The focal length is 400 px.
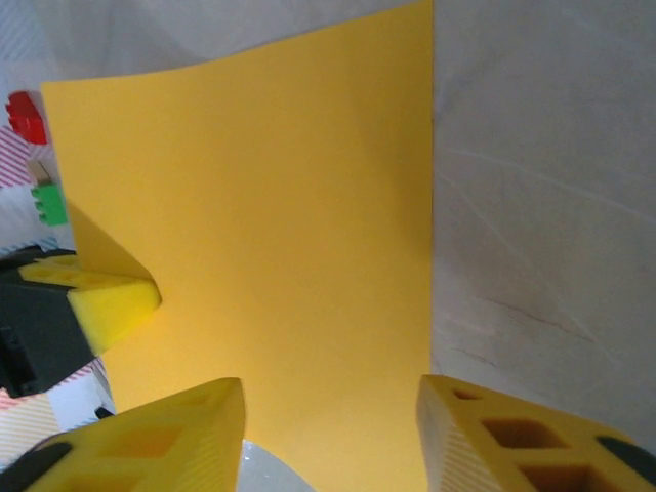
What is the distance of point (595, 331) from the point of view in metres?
0.079

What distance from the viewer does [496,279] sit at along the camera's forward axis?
0.091 m

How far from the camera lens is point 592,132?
0.070m

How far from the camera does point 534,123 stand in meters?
0.076

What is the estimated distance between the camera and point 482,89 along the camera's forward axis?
82mm

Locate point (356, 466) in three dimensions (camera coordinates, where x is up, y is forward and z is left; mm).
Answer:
(-86, 157, -13)

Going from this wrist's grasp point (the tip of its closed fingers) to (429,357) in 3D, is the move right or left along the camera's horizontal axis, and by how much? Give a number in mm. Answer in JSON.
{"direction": "right", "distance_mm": 28}

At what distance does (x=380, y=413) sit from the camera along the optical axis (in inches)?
5.35

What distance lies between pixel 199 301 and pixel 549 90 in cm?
17.3

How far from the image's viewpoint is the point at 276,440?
0.204 metres

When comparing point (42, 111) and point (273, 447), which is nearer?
point (273, 447)

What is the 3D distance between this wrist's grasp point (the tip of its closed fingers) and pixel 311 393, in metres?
0.078

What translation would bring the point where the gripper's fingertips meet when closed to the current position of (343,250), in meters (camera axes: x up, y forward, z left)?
(0.034, 0.034, -0.005)

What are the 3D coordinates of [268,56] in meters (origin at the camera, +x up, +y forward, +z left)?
(0.061, 0.128, 0.018)

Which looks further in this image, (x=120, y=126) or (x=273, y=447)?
(x=273, y=447)

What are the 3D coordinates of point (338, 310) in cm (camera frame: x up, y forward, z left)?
(-2.1, 13.7, -0.5)

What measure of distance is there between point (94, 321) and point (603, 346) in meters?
0.193

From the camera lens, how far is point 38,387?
7.65 inches

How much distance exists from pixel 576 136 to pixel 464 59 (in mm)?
27

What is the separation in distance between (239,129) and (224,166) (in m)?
0.020

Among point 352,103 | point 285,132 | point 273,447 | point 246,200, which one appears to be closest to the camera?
point 352,103

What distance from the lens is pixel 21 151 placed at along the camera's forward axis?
604 millimetres

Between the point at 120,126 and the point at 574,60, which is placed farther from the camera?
the point at 120,126

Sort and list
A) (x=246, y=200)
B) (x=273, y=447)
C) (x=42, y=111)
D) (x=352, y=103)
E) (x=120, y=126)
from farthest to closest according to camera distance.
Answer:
(x=42, y=111)
(x=273, y=447)
(x=120, y=126)
(x=246, y=200)
(x=352, y=103)

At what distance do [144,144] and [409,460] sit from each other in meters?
0.172

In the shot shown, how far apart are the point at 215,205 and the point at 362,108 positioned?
91 millimetres

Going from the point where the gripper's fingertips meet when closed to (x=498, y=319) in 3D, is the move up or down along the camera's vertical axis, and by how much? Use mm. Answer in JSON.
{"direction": "up", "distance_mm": 18}
